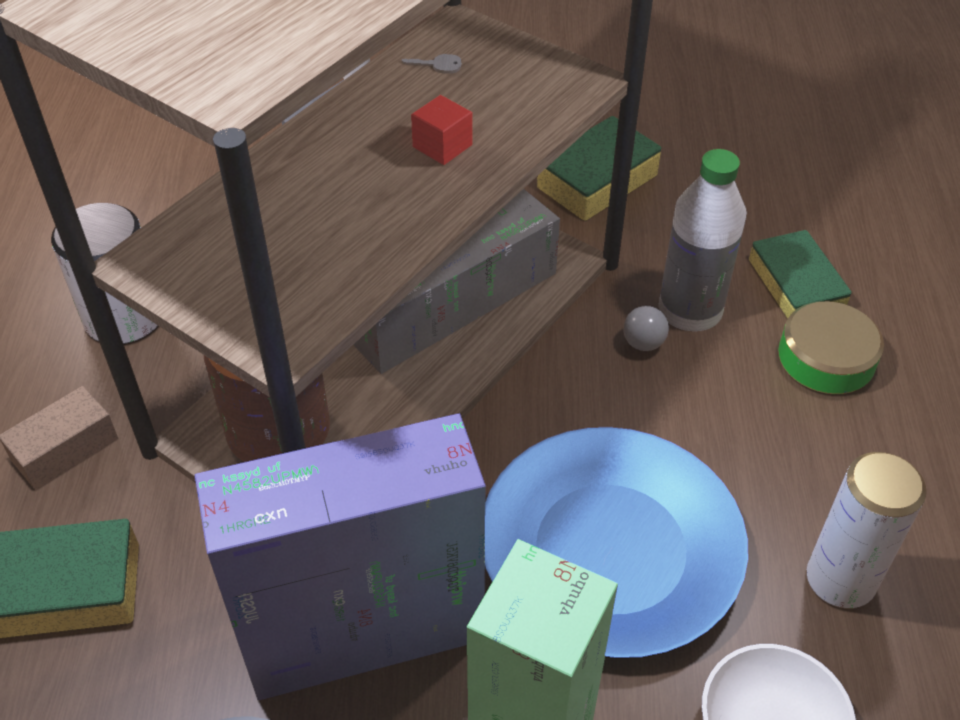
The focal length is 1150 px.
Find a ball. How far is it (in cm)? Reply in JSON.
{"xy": [646, 328], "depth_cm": 100.1}
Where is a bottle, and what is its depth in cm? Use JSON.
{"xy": [703, 245], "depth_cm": 96.5}
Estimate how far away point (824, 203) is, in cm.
115.9
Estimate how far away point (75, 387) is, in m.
1.002
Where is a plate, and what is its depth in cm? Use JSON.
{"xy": [627, 529], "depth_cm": 90.4}
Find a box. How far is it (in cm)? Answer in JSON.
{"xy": [348, 552], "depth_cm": 70.4}
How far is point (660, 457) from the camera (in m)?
0.932
